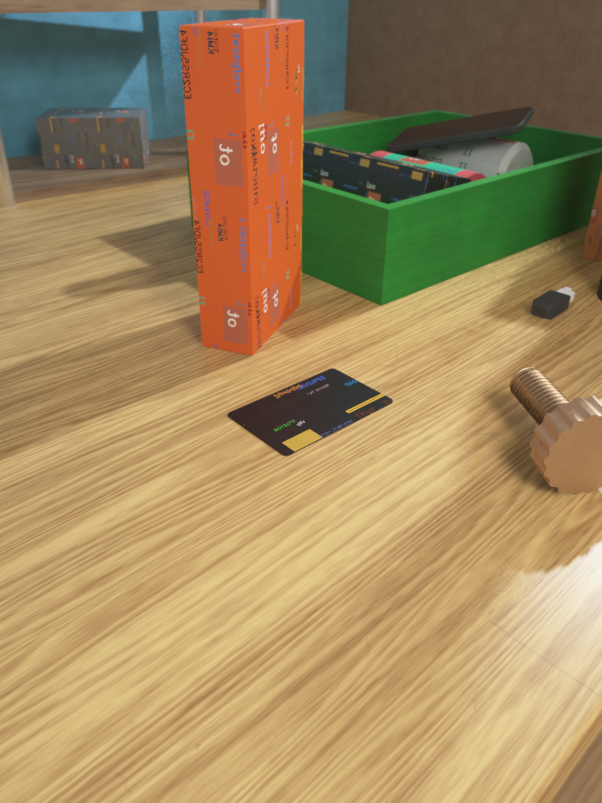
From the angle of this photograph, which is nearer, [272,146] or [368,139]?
[272,146]

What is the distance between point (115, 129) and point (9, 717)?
749 millimetres

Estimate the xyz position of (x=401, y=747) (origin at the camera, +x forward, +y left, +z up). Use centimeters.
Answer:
(22.5, -3.3, -11.4)

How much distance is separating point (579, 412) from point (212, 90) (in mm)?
258

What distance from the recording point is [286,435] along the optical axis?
37.6 centimetres

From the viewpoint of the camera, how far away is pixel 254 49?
371mm

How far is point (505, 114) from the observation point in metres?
0.727

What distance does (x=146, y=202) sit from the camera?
2.507 feet

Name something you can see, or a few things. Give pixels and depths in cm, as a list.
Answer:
- card (309,411): 39.8 cm
- box (93,138): 83.0 cm

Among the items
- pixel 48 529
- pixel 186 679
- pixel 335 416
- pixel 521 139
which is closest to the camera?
pixel 186 679

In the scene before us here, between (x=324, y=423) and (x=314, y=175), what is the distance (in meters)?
0.331

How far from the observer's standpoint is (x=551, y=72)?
1018 millimetres

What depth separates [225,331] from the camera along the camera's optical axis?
45.4 centimetres

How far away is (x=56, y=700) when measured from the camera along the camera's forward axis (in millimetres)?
238

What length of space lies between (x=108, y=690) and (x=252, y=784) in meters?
0.062

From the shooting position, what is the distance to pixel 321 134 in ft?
2.451

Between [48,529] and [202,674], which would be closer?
[202,674]

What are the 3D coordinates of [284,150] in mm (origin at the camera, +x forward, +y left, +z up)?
(439, 10, 162)
